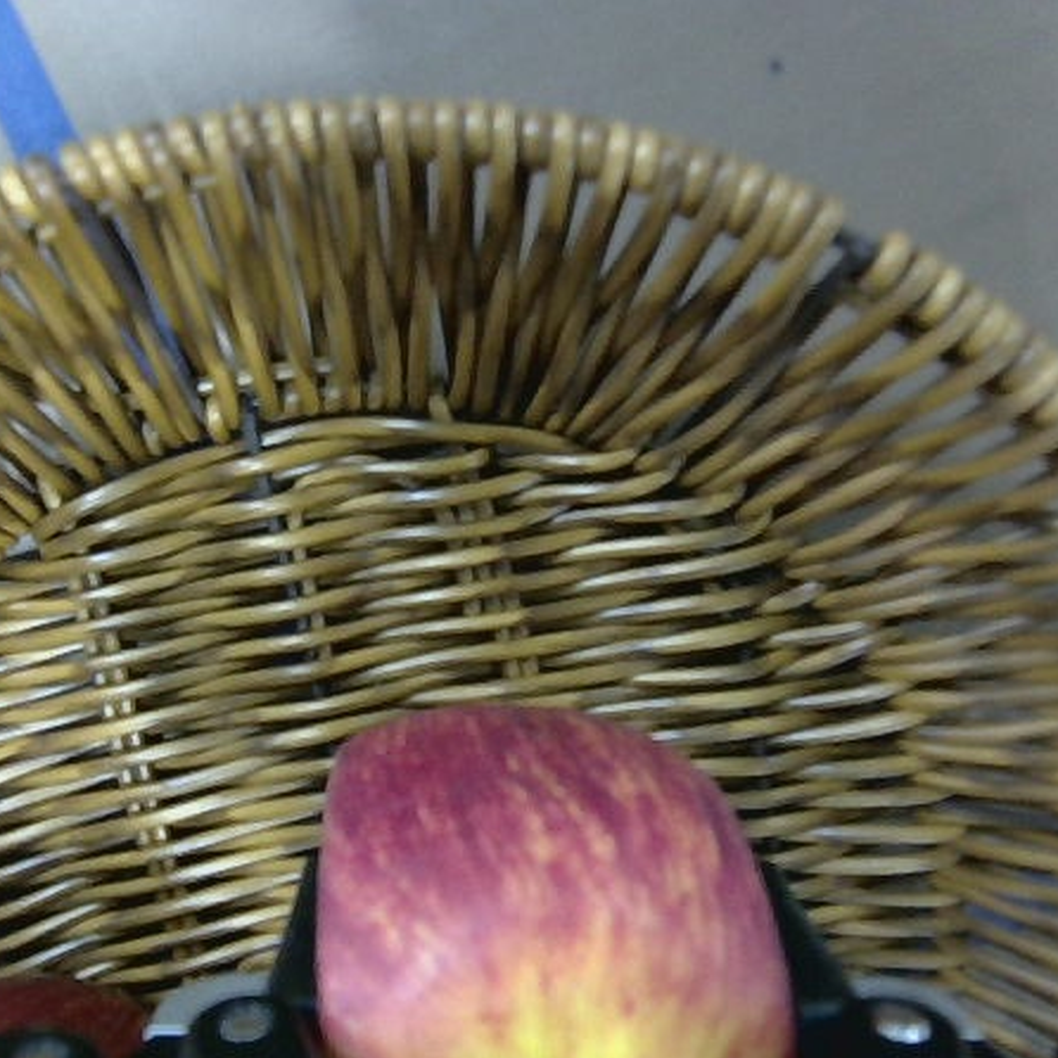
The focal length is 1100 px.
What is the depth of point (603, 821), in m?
0.119
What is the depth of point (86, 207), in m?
0.146
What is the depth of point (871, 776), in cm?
18.3
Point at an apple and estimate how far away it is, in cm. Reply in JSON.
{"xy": [549, 954], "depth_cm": 10.9}
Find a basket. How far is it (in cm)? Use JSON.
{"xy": [238, 435], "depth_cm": 17.7}
